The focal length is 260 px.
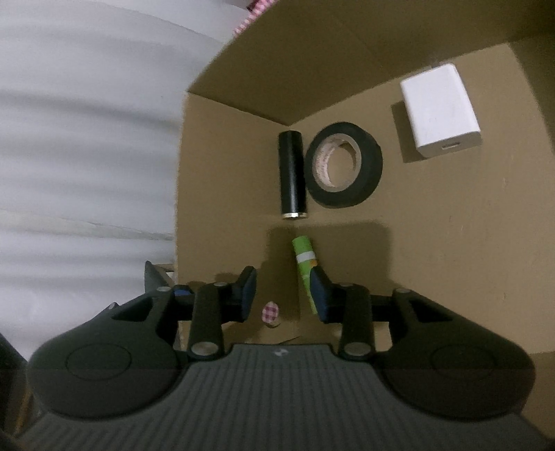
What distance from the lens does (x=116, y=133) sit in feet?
2.90

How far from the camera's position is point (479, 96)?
0.431 feet

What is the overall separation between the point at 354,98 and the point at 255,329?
0.22 metres

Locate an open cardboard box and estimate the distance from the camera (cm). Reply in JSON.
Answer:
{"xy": [451, 243], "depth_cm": 14.9}

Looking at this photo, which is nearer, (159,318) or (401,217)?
(159,318)

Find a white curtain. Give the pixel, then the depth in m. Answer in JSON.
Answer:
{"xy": [87, 139], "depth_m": 0.796}

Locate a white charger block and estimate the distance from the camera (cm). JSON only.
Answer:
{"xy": [440, 111], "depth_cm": 13.3}

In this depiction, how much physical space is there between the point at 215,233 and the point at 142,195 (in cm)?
95.5

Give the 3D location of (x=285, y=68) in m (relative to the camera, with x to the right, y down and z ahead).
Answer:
(0.003, -0.110, 0.173)

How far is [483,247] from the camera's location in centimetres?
13.2

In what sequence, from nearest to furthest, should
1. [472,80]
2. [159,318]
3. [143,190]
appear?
1. [159,318]
2. [472,80]
3. [143,190]

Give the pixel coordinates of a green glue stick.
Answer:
(304, 267)

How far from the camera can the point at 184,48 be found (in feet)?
3.18

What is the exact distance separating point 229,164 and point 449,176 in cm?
16.9

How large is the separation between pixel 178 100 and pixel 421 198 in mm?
1181

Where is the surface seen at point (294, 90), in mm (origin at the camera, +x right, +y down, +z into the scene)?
(11, -104, 200)

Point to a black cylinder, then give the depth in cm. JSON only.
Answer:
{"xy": [292, 179], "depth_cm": 23.0}

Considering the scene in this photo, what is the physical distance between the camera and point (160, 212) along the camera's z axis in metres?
1.02

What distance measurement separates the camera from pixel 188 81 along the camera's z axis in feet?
3.43

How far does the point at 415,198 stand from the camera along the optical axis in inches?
6.70

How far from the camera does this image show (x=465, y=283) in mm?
139

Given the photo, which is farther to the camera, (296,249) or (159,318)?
(296,249)
